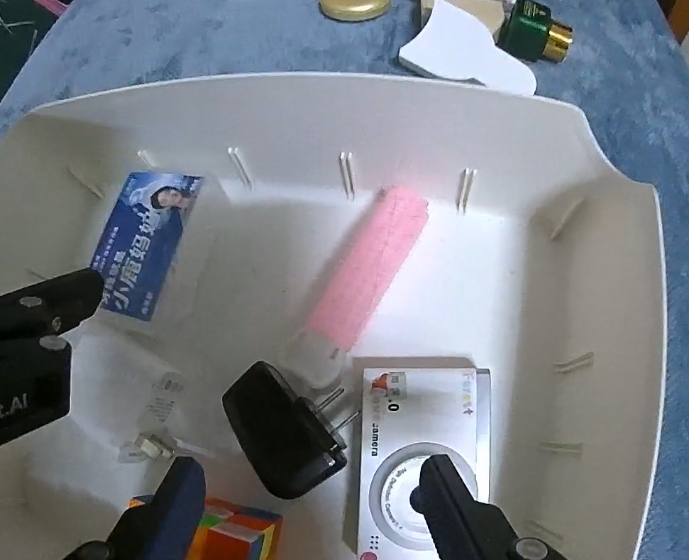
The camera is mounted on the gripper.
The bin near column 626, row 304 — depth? Maybe 0.133 m.
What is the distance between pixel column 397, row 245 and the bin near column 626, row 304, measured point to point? It comes to 0.103 m.
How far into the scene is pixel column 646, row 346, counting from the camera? About 0.114 m from the camera.
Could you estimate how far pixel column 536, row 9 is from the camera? Estimated at 0.227 m.
